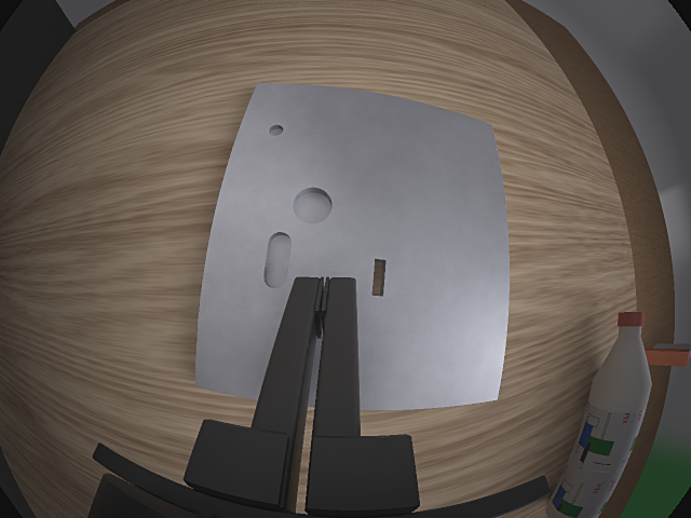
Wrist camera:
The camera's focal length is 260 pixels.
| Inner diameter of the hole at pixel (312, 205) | 2cm |
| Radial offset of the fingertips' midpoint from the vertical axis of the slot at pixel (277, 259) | 3cm |
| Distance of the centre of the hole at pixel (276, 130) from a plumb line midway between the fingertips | 11cm |
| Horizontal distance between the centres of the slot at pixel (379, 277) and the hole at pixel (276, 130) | 11cm |
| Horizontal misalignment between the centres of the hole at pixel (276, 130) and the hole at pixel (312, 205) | 6cm |
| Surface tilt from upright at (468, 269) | 90° |
